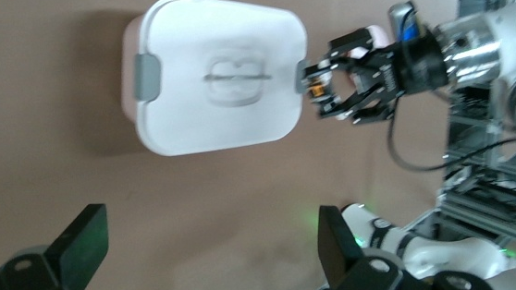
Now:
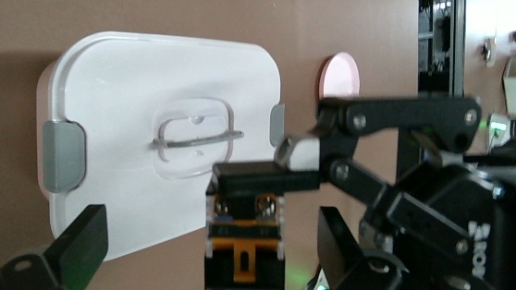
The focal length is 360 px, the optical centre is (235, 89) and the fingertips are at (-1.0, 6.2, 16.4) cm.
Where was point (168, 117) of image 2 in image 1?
[217, 60]
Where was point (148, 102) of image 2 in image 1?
[203, 47]
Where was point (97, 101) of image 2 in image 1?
[169, 43]
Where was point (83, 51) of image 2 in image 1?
[162, 7]
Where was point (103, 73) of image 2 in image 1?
[174, 23]
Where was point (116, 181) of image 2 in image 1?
[179, 99]
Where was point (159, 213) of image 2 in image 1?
[208, 128]
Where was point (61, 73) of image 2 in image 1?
[147, 21]
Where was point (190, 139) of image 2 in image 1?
[232, 77]
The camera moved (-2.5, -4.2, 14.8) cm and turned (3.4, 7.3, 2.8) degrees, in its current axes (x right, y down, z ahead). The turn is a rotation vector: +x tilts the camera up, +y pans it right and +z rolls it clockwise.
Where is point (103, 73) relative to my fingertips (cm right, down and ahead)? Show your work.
Match in image 1: (174, 23)
Lens distortion: small
Corrected for the turn = (174, 23) rotated by (-3.4, -7.3, -2.8) degrees = (124, 47)
Disparity in y = 47 − 73 = -26 px
Pixels from centre = 47 − 89 = -42 px
Depth = (focal length × move down − pixels from centre × move ahead) / disparity = (360 × (-4.2) − (-42) × 14.8) / (-26) = (-1512 − (-621.6)) / (-26) = -890.4 / (-26) = 34.2 cm
Right of the camera = (x − centre x) × depth / focal length = (103 − 235) × 34.2 / 360 = -12.5 cm
Down from the camera = (y − centre y) × depth / focal length = (73 − 89) × 34.2 / 360 = -1.5 cm
From the fingertips = (right, down, depth) − fingertips = (-12.5, -1.5, 34.2) − (-1.0, 6.2, 16.4) = (-11.5, -7.7, 17.8) cm
If I closed now, would that point be between the fingertips? no
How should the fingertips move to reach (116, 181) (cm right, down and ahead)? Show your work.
Match in image 1: (179, 99)
Lens distortion: small
Corrected for the turn = (179, 99) rotated by (-3.4, -7.3, -2.8) degrees = (132, 125)
Disparity in y = 125 − 181 = -56 px
Pixels from centre = 125 − 89 = 36 px
Depth = (focal length × move down − pixels from centre × move ahead) / disparity = (360 × (-4.2) − 36 × 14.8) / (-56) = (-1512 − 532.8) / (-56) = -2044.8 / (-56) = 36.5 cm
Right of the camera = (x − centre x) × depth / focal length = (116 − 235) × 36.5 / 360 = -12.1 cm
Down from the camera = (y − centre y) × depth / focal length = (181 − 89) × 36.5 / 360 = 9.3 cm
From the fingertips = (right, down, depth) − fingertips = (-12.1, 9.3, 36.5) − (-1.0, 6.2, 16.4) = (-11.1, 3.1, 20.1) cm
If I closed now, would that point be between the fingertips? no
